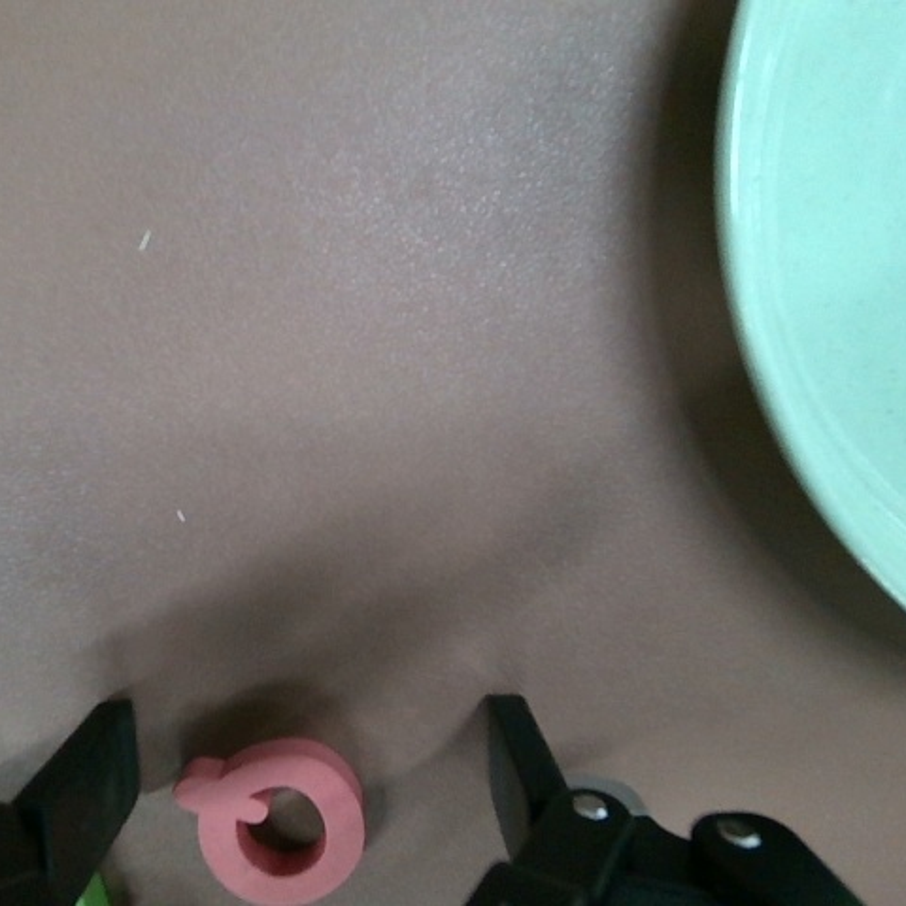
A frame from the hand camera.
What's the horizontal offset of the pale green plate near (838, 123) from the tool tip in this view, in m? right 0.097 meters
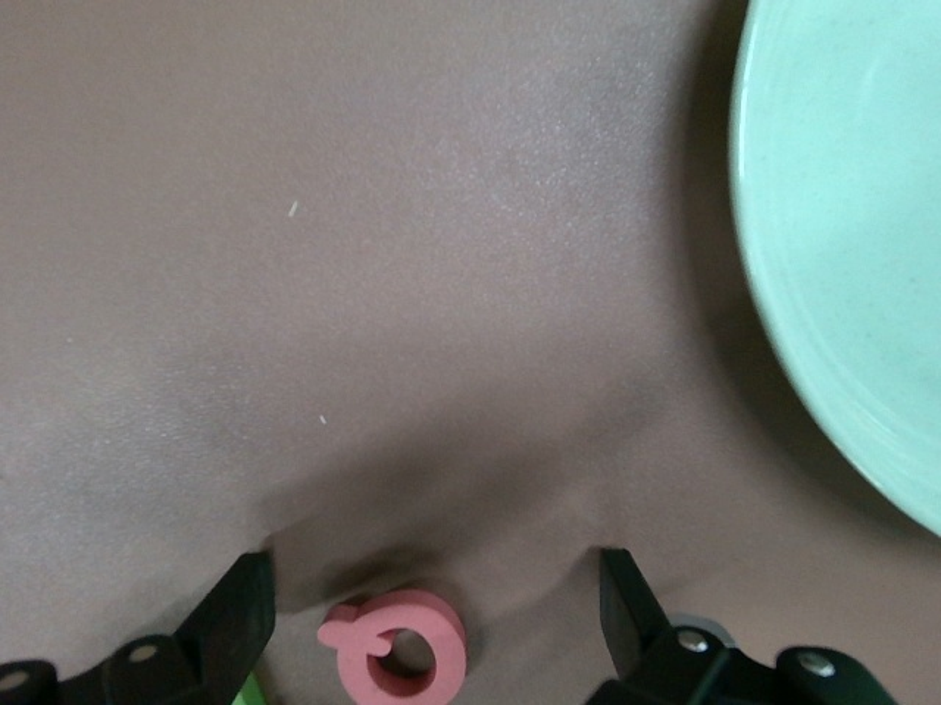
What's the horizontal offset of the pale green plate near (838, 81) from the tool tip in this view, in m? right 0.096 meters
